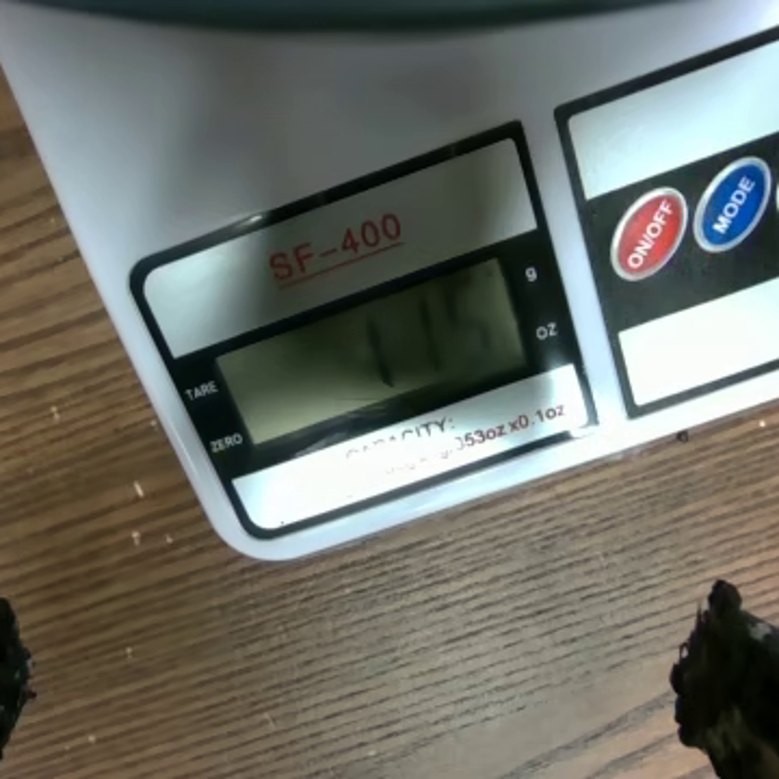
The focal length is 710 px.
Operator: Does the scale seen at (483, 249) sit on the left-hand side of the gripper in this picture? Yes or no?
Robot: No.
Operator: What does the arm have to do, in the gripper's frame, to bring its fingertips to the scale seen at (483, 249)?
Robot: Right: 2.0 cm / up: 4.2 cm / forward: 4.4 cm.
